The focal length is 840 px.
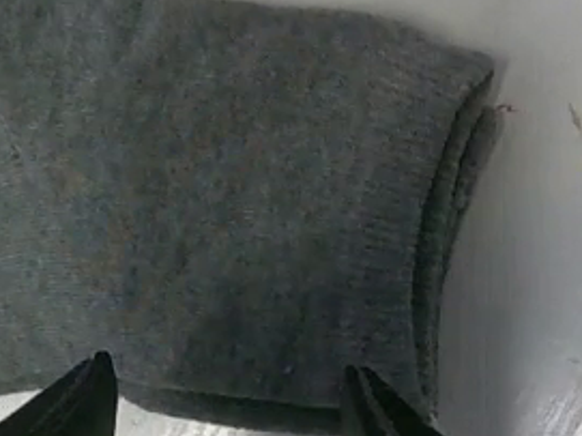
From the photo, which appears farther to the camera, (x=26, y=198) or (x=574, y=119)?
(x=26, y=198)

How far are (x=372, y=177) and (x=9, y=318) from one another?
3.73 inches

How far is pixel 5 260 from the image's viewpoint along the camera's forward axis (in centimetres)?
19.9

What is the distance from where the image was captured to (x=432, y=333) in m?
0.173

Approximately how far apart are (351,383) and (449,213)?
1.82 inches

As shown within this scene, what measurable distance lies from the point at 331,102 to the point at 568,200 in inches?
2.05

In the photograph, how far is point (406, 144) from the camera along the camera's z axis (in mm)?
166

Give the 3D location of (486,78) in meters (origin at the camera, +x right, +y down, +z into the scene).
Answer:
(0.038, -0.027, 0.167)

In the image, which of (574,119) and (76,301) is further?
(76,301)

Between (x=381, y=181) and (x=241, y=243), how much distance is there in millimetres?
35

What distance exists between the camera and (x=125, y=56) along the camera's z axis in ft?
0.606

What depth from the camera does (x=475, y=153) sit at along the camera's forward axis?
17.4 cm

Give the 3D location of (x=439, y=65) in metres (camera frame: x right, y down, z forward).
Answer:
(0.028, -0.029, 0.165)

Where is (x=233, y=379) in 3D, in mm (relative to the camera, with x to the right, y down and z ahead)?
(-12, 35, 178)

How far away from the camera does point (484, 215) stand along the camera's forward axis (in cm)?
17.6

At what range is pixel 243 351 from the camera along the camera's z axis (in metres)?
0.179

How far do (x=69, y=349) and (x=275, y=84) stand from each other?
0.255 feet

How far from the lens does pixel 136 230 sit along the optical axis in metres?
0.190

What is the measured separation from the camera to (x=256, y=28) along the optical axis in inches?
7.18
